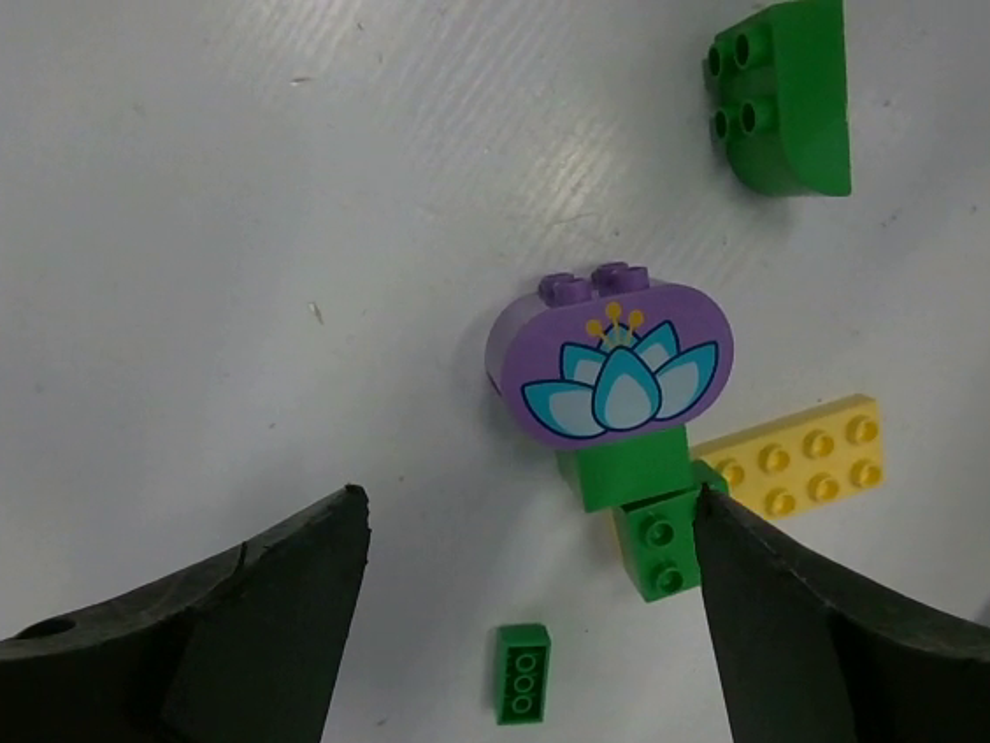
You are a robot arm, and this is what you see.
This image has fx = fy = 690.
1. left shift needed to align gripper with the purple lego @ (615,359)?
Nope
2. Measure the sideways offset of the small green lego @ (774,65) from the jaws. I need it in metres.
0.059 metres to the right
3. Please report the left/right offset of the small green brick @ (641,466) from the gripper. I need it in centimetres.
2.9 centimetres to the right
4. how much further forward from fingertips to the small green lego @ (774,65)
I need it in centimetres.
9.1 centimetres
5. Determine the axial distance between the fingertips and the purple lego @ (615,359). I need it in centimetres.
4.5 centimetres
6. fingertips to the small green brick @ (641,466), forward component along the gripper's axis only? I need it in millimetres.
30 millimetres
